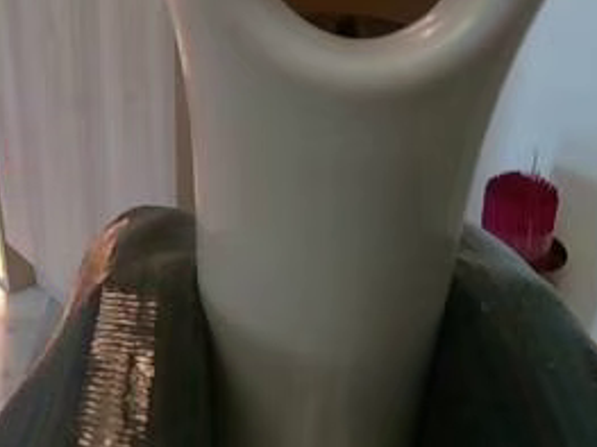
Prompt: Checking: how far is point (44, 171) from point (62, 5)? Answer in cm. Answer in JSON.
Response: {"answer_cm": 24.0}

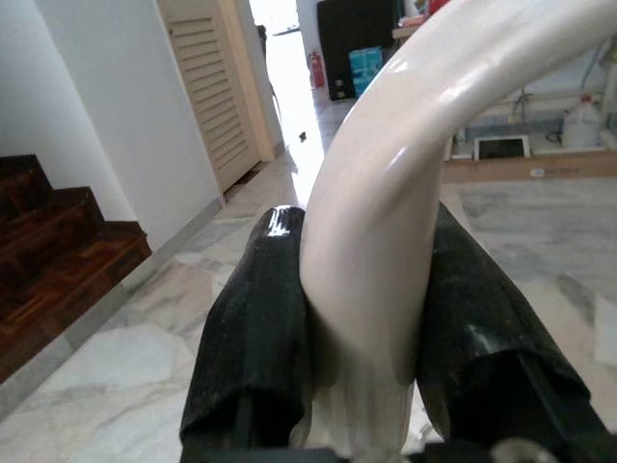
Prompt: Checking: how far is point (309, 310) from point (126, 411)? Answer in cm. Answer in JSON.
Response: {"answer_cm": 118.6}

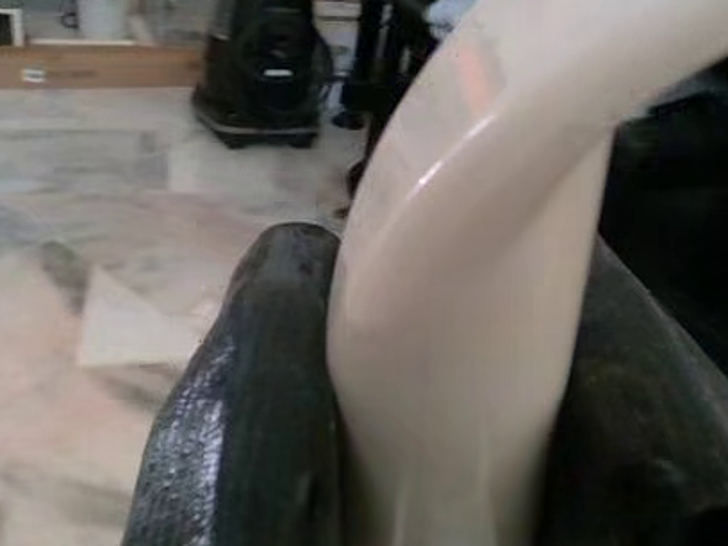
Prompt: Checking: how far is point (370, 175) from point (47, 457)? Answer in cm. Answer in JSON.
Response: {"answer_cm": 96.9}

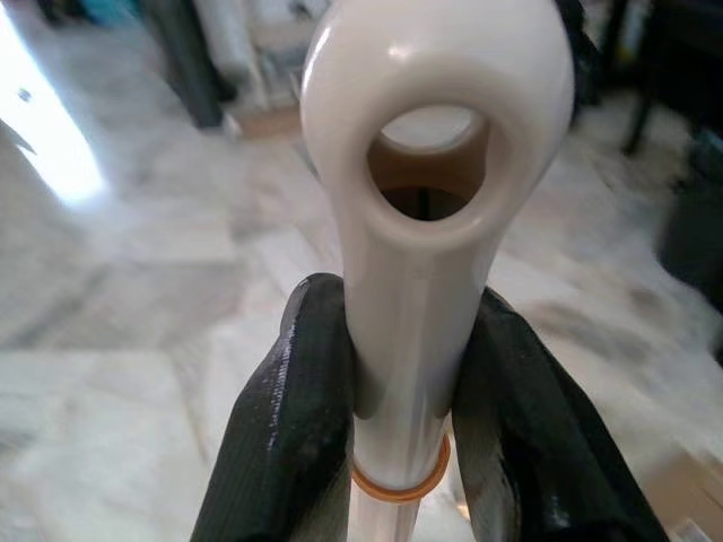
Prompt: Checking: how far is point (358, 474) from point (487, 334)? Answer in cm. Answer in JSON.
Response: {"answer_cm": 5.3}

